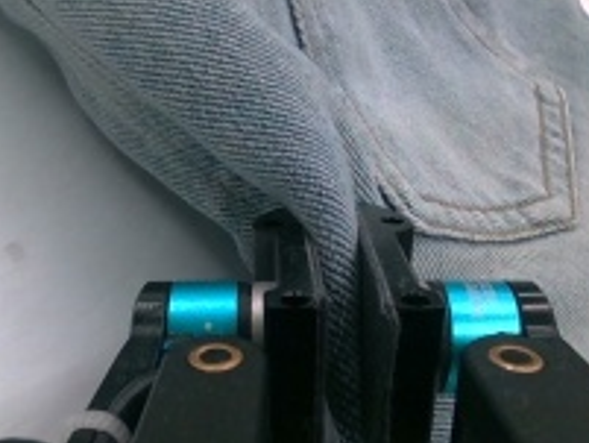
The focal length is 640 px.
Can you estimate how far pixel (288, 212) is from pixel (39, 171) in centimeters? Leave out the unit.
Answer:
7.1
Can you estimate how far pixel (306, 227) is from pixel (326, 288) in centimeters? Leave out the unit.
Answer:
1.0
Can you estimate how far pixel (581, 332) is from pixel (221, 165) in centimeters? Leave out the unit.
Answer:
8.4
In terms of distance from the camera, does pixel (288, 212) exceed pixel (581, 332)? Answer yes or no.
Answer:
No.
